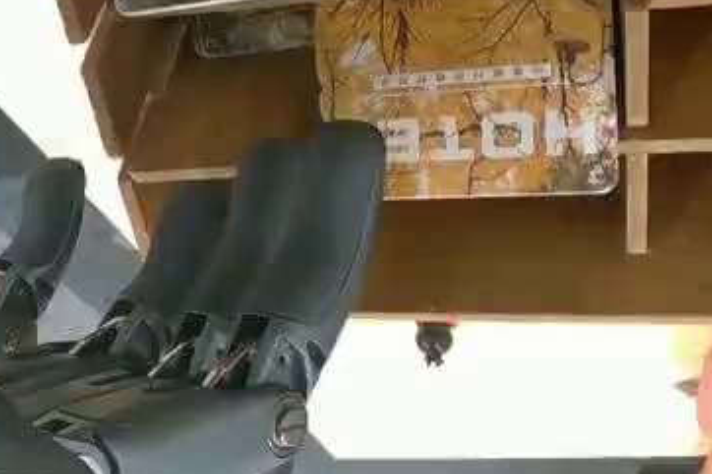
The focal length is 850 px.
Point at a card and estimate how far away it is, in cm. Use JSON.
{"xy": [476, 71], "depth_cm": 16.7}
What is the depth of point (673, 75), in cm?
16.7
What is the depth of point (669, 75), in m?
0.167
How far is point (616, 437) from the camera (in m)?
0.530
